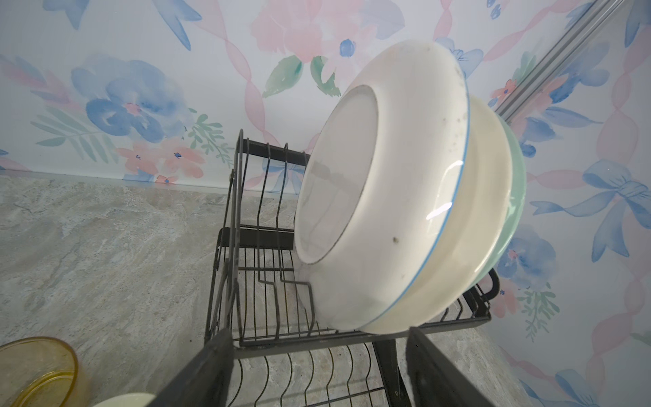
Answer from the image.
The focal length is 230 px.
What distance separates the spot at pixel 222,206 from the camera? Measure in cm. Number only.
49.4
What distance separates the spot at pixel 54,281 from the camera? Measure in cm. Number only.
31.4
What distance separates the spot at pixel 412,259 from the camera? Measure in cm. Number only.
10.9
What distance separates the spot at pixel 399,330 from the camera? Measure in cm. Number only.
14.5
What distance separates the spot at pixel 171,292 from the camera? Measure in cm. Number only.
35.9
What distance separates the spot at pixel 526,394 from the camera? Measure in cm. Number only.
54.3
